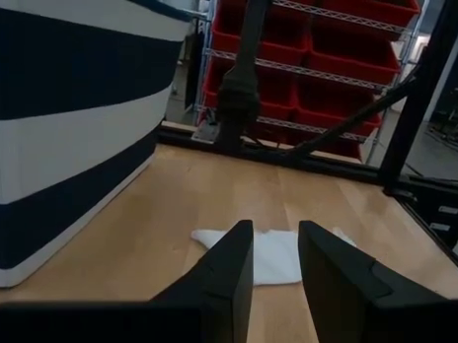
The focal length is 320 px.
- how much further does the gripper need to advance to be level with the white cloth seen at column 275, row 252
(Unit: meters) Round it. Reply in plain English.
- The remaining forward travel before the fingers are even with the white cloth seen at column 275, row 252 is 0.24 m.
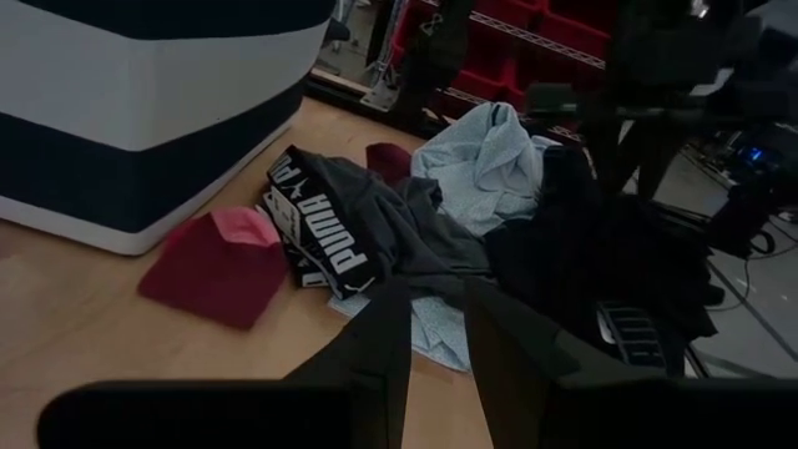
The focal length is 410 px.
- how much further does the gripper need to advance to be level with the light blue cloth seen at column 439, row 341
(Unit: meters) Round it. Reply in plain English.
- The remaining forward travel before the fingers are even with the light blue cloth seen at column 439, row 341 is 0.17 m.
